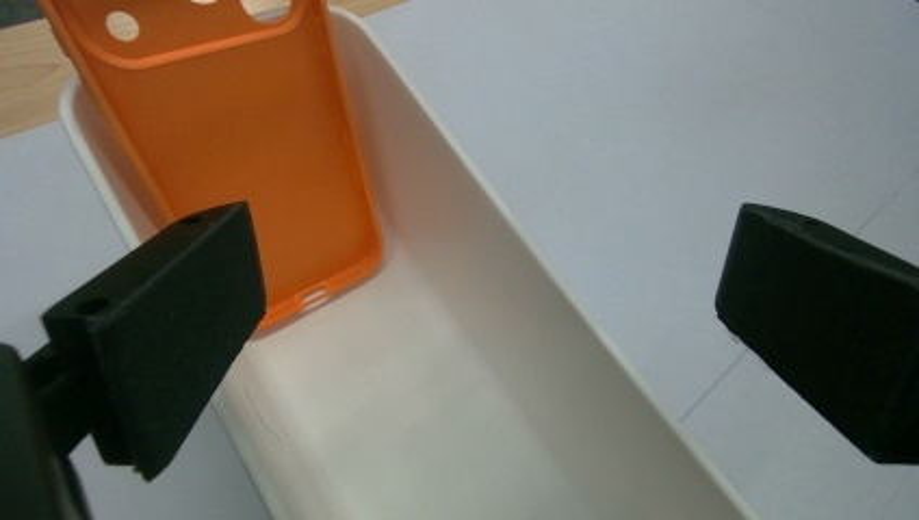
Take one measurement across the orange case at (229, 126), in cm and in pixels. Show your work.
Real size ≈ 7.4 cm
Opposite edges: (136, 171), (338, 76)
Size in the image = √((338 − 136)² + (171 − 76)²) = 223 px
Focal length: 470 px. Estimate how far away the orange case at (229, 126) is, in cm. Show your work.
Depth = focal length × real size ÷ size in the image = 470 × 7.4 ÷ 223 = 15.6 cm
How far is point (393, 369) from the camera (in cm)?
20.9
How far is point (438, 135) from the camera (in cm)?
15.5
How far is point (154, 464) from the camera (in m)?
0.062
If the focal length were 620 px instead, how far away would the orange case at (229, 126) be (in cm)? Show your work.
Depth = focal length × real size ÷ size in the image = 620 × 7.4 ÷ 223 = 20.6 cm
